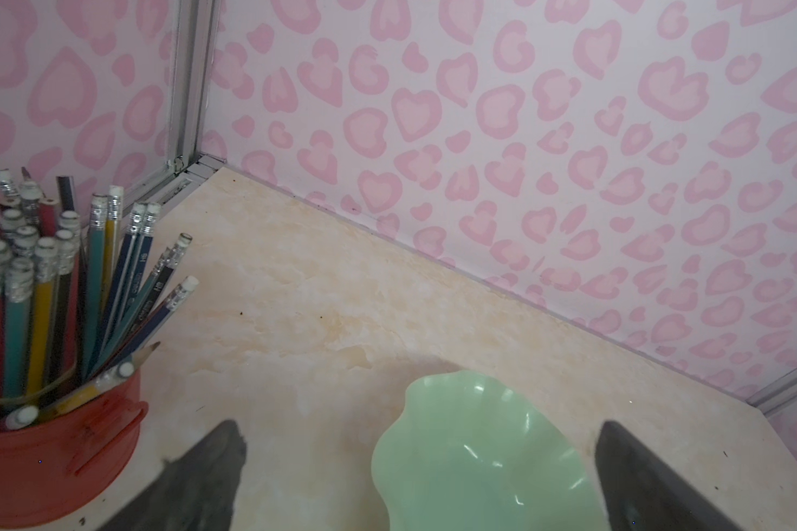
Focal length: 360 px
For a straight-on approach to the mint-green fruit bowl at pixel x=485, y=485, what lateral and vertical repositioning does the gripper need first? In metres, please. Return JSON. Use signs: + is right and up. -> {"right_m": 0.071, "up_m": -0.281}
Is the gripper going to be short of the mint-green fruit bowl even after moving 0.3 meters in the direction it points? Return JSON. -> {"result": false}
